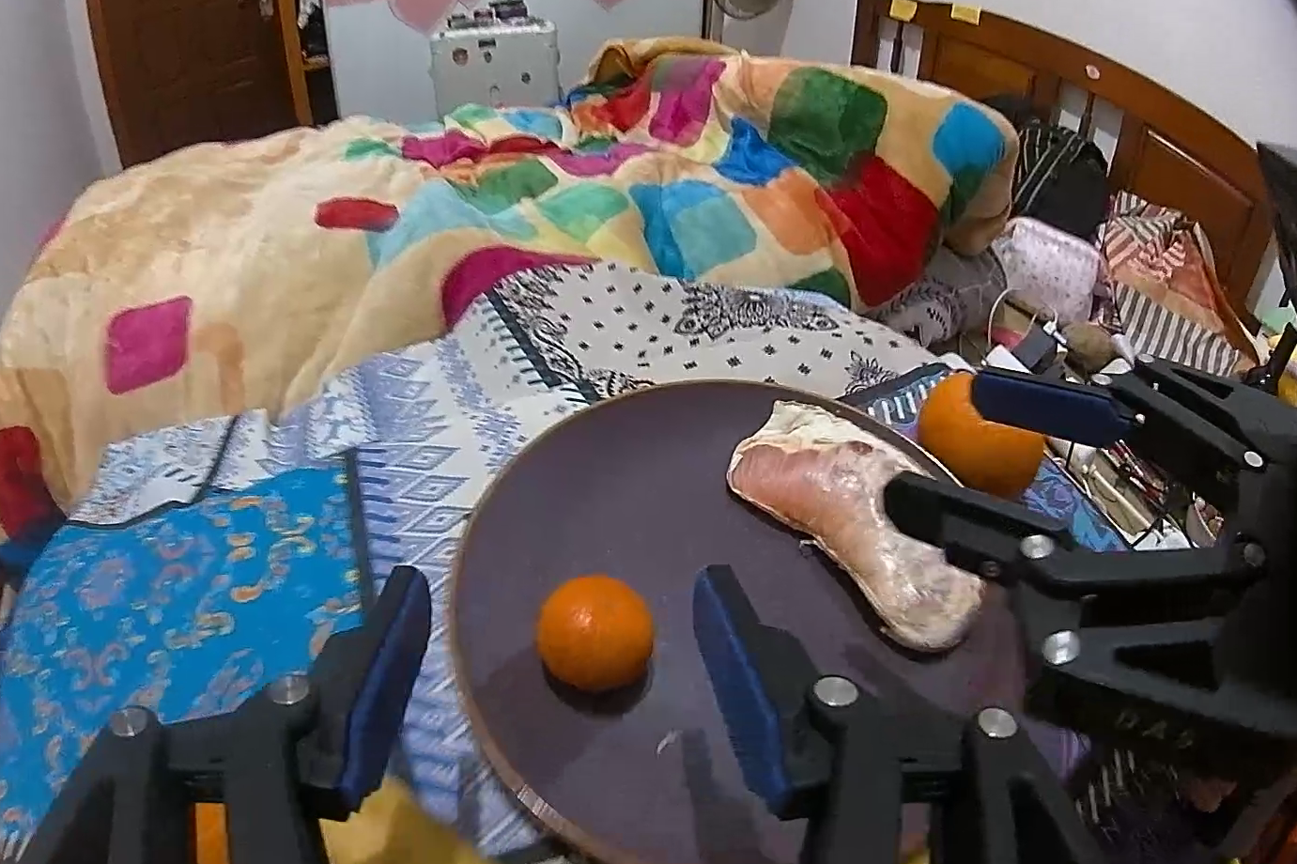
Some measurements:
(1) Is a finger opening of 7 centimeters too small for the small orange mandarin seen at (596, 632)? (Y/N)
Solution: N
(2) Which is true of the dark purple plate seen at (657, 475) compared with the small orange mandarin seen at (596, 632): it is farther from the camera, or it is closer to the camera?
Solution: farther
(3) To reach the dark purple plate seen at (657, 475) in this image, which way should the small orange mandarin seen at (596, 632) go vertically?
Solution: up
